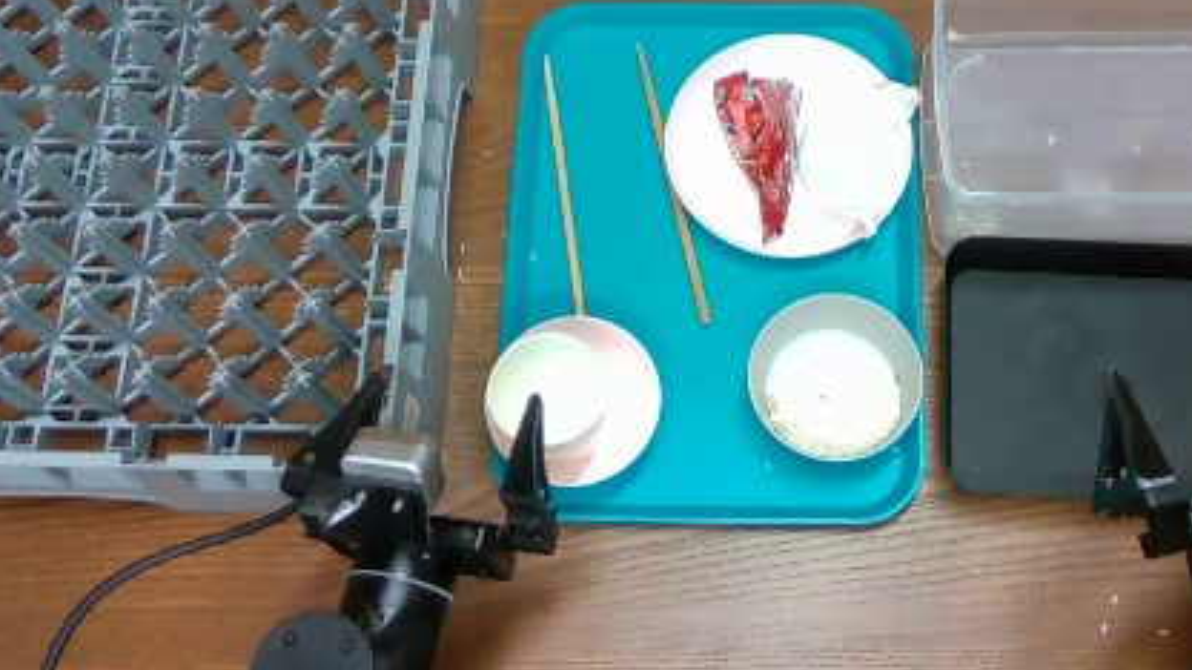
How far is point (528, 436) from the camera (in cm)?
72.6
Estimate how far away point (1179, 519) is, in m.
0.68
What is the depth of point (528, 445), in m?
0.72
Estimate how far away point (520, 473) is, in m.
0.70
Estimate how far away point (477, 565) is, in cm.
71.4
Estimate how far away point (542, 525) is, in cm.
71.7
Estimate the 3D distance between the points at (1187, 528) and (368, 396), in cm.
45.6
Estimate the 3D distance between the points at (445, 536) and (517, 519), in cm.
4.1
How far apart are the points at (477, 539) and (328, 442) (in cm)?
10.8
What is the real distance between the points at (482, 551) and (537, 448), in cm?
8.2
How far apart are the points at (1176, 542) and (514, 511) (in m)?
0.35
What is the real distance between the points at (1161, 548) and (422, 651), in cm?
39.5
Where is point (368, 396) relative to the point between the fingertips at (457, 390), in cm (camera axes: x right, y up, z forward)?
-5.0, -0.3, -0.7
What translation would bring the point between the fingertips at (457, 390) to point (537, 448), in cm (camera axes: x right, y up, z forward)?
4.9, -3.2, -1.3
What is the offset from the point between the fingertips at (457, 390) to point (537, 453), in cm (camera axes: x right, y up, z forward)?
4.9, -3.5, -1.4
